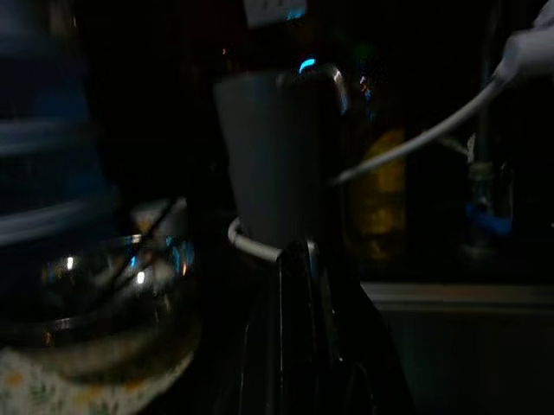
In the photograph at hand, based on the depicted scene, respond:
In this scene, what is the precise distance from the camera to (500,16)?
323 millimetres

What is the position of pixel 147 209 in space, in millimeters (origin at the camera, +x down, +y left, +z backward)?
(9, 193, -517)

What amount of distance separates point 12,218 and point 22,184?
5.3cm

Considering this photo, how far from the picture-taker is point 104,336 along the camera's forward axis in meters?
0.246

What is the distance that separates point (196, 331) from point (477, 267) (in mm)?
298

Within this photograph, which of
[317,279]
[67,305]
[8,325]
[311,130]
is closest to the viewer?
[317,279]

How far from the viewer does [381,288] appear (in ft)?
1.246

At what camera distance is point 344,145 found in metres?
0.435

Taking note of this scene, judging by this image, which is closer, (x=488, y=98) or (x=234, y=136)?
(x=488, y=98)

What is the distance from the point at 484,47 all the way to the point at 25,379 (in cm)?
51.1

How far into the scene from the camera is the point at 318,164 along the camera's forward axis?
403 millimetres

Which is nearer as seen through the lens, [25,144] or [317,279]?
[317,279]

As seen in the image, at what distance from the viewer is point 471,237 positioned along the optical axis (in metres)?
0.388

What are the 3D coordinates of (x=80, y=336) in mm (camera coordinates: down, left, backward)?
(93, 138, -242)

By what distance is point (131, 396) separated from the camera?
0.816 ft

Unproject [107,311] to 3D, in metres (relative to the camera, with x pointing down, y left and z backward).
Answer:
(0.077, 0.121, -0.246)

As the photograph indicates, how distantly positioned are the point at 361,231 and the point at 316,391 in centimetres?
39.1

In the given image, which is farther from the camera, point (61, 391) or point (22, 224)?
point (22, 224)

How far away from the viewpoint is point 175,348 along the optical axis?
0.286 m

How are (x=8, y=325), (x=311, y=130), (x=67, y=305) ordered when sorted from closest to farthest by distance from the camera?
(x=8, y=325) → (x=67, y=305) → (x=311, y=130)

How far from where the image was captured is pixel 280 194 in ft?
1.277

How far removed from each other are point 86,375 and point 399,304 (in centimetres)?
29.5

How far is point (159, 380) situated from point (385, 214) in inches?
11.80
